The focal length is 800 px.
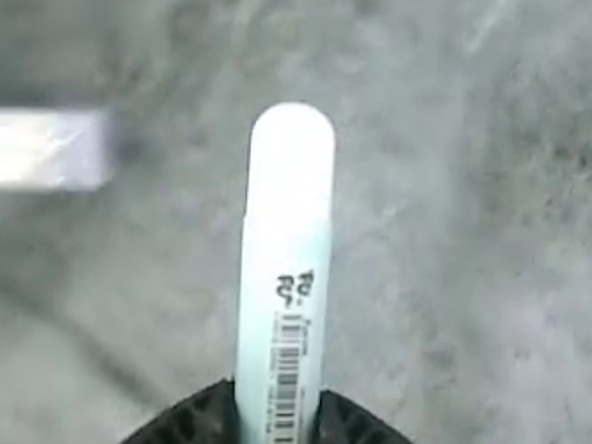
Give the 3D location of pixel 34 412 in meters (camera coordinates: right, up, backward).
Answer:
(-0.065, -0.048, -0.200)

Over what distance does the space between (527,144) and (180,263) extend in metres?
0.08

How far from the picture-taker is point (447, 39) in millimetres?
175

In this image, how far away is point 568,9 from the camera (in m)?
0.17

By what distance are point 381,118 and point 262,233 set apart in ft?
0.24

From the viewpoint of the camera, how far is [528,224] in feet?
0.60

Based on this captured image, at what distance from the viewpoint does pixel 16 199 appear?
0.19m

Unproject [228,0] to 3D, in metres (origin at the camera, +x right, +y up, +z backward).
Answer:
(-0.014, 0.047, -0.176)

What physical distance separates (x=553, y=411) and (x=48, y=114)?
0.14 metres

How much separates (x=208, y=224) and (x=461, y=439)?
0.08 m

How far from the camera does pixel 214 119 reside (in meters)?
0.18

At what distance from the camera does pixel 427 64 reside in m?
0.18

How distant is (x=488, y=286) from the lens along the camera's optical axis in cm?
18.7

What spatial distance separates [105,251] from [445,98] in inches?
3.36

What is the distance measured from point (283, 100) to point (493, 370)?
8.1 centimetres

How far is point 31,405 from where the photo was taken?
0.20 m

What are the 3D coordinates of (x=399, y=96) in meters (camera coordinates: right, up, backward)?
(0.023, 0.027, -0.178)

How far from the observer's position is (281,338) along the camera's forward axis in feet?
0.39
